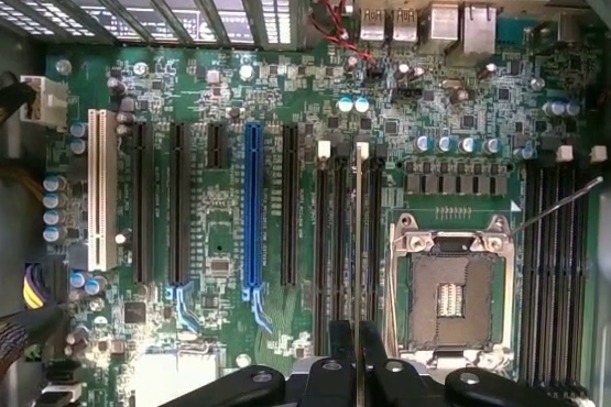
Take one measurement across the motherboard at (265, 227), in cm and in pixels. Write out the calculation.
Physical size ≈ 27.1 cm
Opposite edges: (47, 242), (524, 210)
Size in pixels = √((524 − 47)² + (242 − 210)²) = 478 px
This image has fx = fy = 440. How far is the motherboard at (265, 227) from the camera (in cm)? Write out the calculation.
Distance = focal length × physical size ÷ size in pixels = 440 × 27.1 ÷ 478 = 24.9 cm
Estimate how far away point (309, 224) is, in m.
0.249
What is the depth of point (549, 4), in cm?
22.1
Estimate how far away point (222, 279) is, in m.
0.248
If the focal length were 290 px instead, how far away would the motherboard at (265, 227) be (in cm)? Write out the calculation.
Distance = focal length × physical size ÷ size in pixels = 290 × 27.1 ÷ 478 = 16.4 cm
